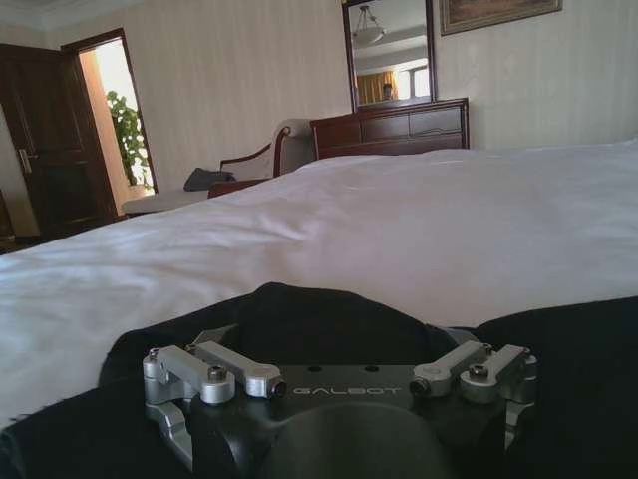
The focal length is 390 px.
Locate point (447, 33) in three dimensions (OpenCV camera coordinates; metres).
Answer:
(1.005, -1.594, 2.948)

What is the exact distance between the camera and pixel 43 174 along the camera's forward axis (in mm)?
3984

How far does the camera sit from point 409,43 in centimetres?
303.5

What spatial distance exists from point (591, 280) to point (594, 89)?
324.4 cm

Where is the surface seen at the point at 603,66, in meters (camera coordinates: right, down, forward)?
(1.992, -1.220, 2.676)

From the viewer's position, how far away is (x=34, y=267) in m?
0.373

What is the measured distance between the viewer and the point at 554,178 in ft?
1.739

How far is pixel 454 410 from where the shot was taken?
0.355 ft

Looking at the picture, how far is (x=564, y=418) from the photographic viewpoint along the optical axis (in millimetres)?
140

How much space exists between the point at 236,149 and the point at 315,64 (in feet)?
3.651

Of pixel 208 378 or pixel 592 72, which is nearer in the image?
pixel 208 378

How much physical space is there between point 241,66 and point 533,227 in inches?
148.05

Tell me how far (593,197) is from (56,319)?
50.5 cm

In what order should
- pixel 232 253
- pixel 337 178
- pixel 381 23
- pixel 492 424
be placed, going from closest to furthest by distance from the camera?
pixel 492 424, pixel 232 253, pixel 337 178, pixel 381 23

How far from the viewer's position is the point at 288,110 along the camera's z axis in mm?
3583

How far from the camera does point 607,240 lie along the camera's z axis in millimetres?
307

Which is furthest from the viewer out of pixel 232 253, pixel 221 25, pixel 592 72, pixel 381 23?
pixel 221 25

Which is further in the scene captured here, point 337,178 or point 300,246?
point 337,178

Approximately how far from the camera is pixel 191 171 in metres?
4.136

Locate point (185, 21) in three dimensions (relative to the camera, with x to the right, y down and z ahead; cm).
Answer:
(-123.2, -211.9, 370.4)

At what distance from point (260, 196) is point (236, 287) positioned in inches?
19.60

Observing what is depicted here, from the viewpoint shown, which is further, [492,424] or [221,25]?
[221,25]

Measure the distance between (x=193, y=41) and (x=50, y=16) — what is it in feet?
6.193
